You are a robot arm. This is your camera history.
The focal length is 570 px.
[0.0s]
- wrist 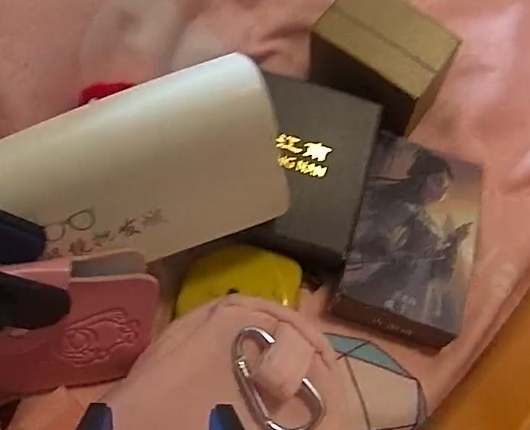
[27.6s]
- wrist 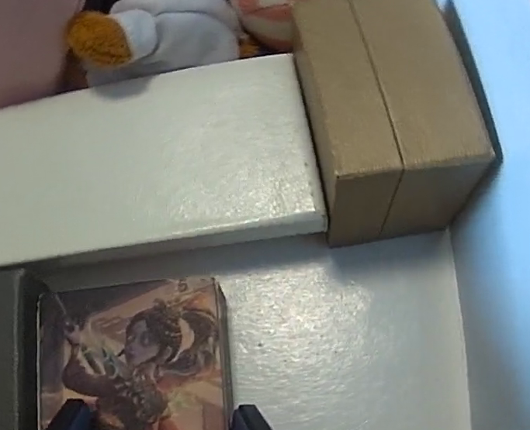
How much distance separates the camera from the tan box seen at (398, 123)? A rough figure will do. roughly 15 centimetres
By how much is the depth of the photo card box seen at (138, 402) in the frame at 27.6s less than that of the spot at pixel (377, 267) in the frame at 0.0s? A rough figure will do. 9 centimetres
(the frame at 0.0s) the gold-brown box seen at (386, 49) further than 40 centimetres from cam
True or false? false
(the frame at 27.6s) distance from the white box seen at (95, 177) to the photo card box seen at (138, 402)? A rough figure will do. roughly 7 centimetres
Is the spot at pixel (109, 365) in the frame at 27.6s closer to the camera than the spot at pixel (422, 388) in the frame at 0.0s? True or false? true
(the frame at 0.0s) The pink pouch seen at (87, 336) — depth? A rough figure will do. roughly 19 centimetres
